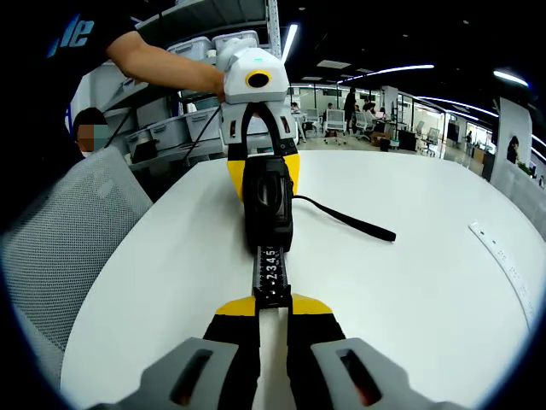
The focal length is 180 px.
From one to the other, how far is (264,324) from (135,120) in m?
2.031

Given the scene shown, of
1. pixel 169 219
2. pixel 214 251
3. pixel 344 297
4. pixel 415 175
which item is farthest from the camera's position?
pixel 415 175

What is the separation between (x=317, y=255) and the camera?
0.174 meters

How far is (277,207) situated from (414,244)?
0.170 meters

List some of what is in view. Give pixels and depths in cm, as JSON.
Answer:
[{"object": "case", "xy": [269, 201], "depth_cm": 15.2}]

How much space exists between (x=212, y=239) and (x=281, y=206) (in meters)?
0.104

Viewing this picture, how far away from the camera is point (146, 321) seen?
4.22 inches

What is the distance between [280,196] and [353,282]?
0.100m

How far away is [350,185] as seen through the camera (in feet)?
1.005

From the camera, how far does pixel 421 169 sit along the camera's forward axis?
0.394 metres

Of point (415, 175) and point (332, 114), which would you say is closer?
point (415, 175)

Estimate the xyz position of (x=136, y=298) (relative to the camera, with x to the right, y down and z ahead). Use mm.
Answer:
(-141, 88, 126)

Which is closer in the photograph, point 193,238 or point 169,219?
point 193,238

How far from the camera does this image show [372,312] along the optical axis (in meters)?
0.113

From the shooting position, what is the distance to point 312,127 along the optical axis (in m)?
4.159

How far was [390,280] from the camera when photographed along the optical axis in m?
0.135

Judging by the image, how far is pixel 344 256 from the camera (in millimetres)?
169

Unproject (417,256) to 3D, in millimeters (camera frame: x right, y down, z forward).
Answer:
(158, 50, 151)
